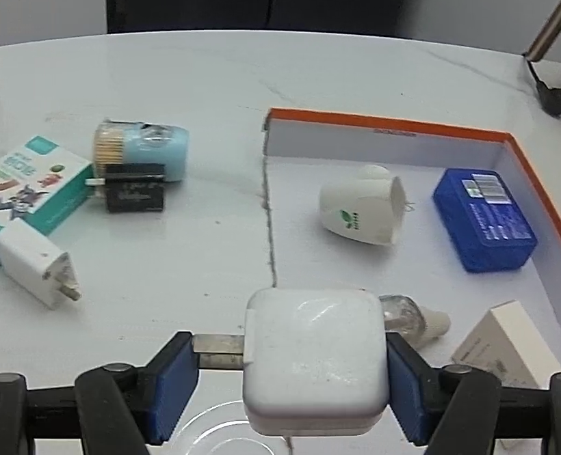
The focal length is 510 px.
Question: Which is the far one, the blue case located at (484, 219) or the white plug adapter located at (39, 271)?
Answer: the blue case

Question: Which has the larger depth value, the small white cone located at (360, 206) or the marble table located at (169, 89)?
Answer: the marble table

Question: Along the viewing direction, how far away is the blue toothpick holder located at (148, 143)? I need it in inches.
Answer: approximately 15 inches

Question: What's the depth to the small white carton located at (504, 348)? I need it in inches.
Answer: approximately 11 inches

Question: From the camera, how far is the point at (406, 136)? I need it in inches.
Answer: approximately 17 inches

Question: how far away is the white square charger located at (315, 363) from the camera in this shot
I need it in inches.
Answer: approximately 5 inches

